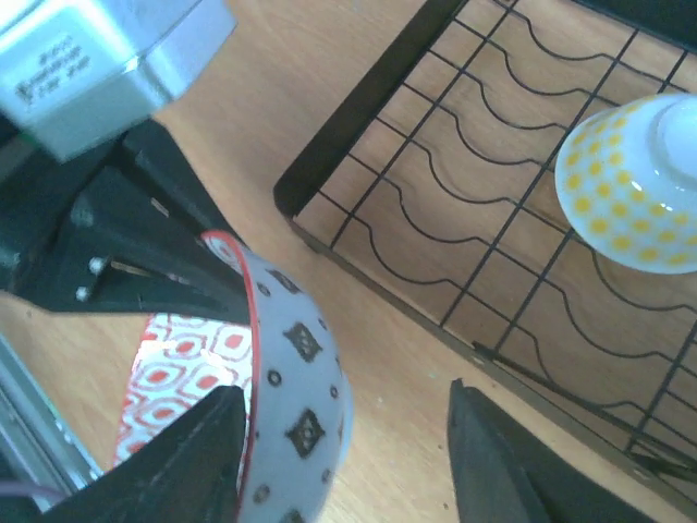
**If a spotlight crossed the photo starting at the right edge, would it light the sun-patterned bowl at (625, 173) after or before lighting the centre?
A: after
B: before**
B

**Which half of the photo should I crop off to remove the sun-patterned bowl at (625, 173), right or left?
A: right
B: left**
A

